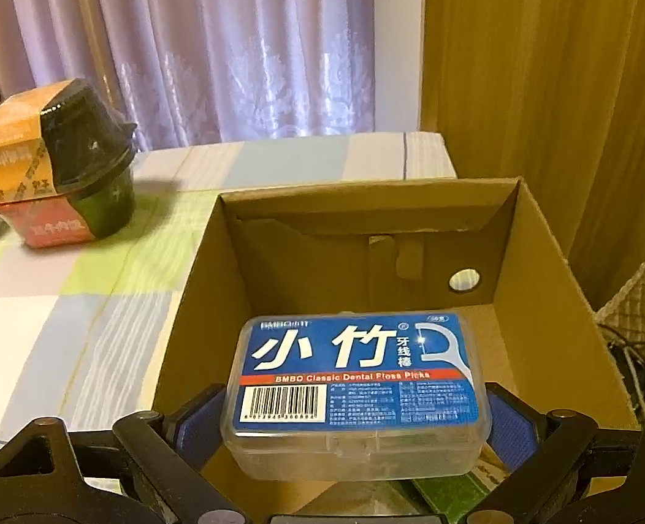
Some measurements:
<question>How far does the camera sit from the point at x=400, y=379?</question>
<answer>12.3cm.</answer>
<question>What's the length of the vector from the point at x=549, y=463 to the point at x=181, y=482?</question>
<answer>6.4cm.</answer>
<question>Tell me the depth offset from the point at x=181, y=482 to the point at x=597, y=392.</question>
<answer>12.2cm.</answer>
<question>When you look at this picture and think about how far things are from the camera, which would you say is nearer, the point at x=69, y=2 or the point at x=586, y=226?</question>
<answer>The point at x=586, y=226.</answer>
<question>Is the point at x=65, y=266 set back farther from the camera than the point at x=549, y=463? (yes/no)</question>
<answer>Yes.</answer>
